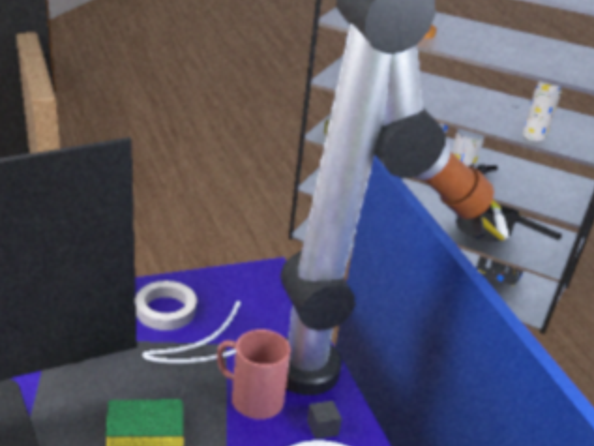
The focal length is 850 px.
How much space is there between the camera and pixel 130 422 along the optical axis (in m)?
1.198

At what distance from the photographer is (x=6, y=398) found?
4.054ft

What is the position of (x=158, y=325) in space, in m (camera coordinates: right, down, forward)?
(-0.234, 0.173, 1.415)

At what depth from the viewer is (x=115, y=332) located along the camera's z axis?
1.210m

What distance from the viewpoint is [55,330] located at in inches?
45.53

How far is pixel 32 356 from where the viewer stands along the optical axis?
1.163m

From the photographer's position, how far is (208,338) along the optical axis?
140.6cm

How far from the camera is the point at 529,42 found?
2.385m

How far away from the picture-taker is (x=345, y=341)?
70.02 inches

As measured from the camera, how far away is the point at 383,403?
1633 mm
